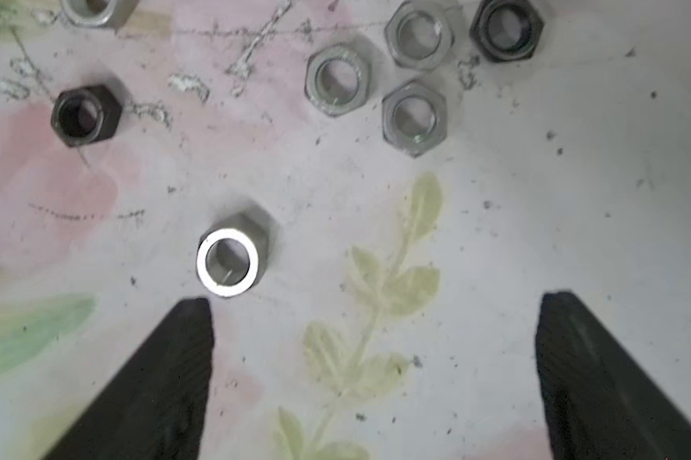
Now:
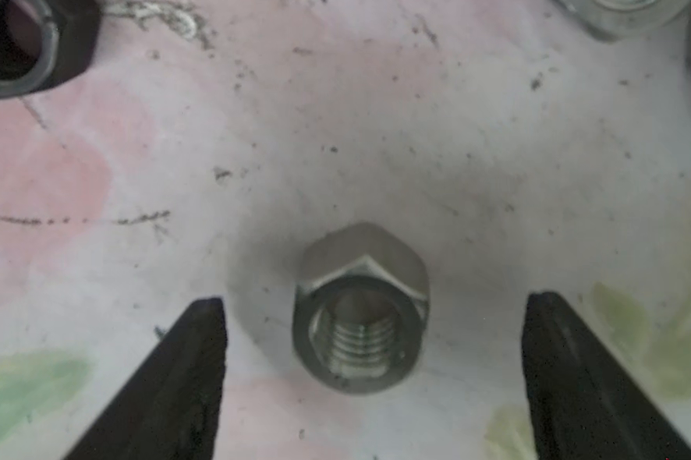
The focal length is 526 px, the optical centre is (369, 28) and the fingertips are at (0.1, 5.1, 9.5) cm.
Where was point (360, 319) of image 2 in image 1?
[226, 262]
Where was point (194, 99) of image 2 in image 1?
[160, 151]
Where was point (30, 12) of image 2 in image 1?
[91, 109]
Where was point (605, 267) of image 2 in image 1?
[357, 237]
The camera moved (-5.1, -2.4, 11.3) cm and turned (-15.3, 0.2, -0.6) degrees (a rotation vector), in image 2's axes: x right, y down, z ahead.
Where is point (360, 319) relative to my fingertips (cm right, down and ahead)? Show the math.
Match in image 1: (226, 262)
Lens distortion: small
Corrected for the turn = (226, 262) rotated by (15.3, -0.2, 0.6) degrees = (233, 107)
Shift in y = 107 - 319 = -212 px
Pixels from centre = 107 - 28 = 79 px
Depth = (focal length * move down - pixels from centre * move ahead) / shift = (526 * (-2.4) - 79 * 11.3) / (-212) = (-1262.4 - 892.7) / (-212) = -2155.1 / (-212) = 10.2 cm
Right of the camera ~ -0.2 cm
Down from the camera ~ 5.3 cm
From the fingertips = (right, down, depth) - fingertips = (-0.2, 5.3, 10.2) - (0.1, 5.1, 9.5) = (-0.3, 0.2, 0.7) cm
Is that point where the fingertips would close? yes
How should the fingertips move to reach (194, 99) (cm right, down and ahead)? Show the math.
Match in image 1: (160, 151)
Lens distortion: small, but non-square pixels can throw off triangulation
Depth ~ 9.6 cm
Right of the camera = (x - centre x) * depth / focal length = (194 - 369) * 9.6 / 526 = -3.2 cm
Down from the camera = (y - centre y) * depth / focal length = (99 - 28) * 9.6 / 526 = 1.3 cm
From the fingertips = (right, down, depth) - fingertips = (-3.2, 1.3, 9.6) - (0.1, 5.1, 9.5) = (-3.3, -3.8, 0.1) cm
Is that point where the fingertips would close? no
